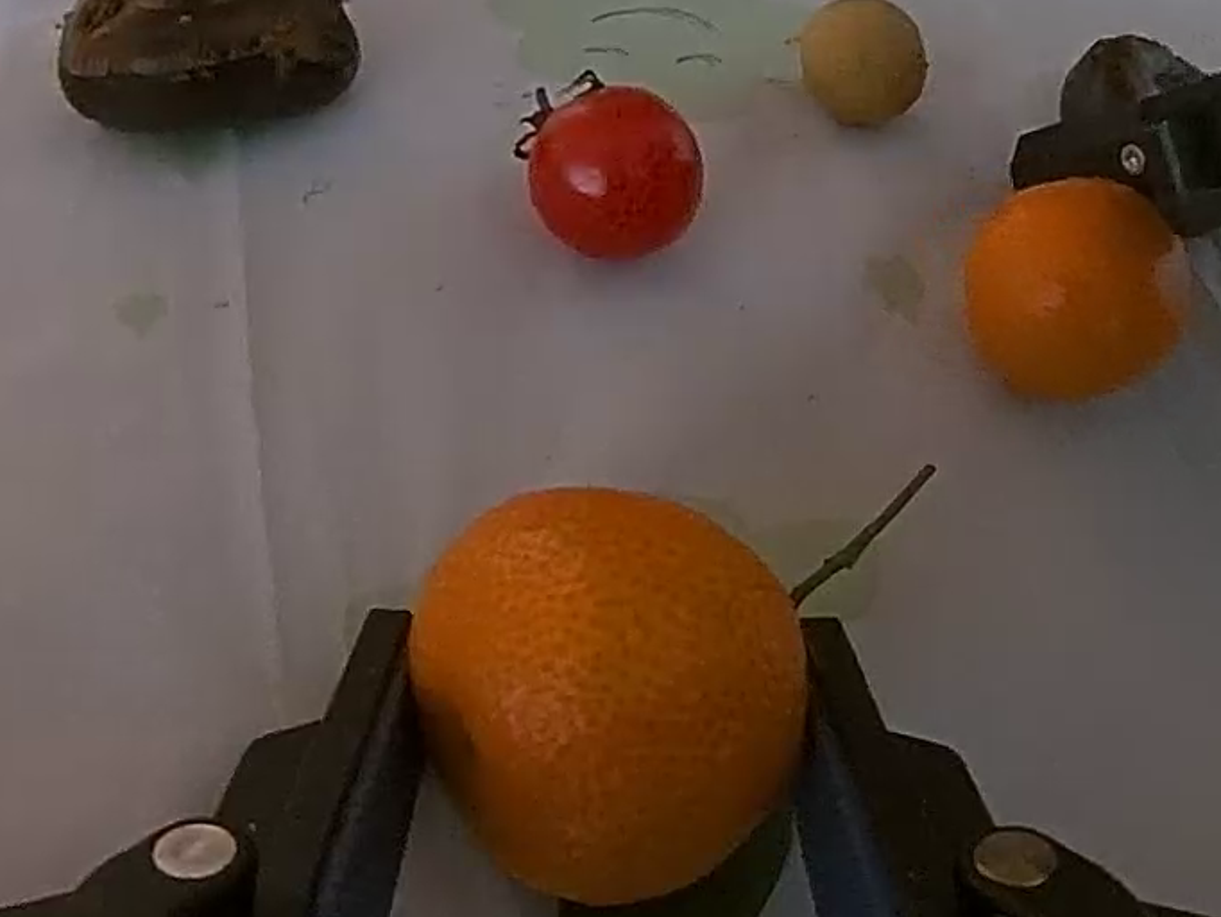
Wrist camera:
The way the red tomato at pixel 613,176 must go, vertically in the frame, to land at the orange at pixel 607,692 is down.
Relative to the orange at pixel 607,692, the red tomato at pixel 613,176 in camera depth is farther.
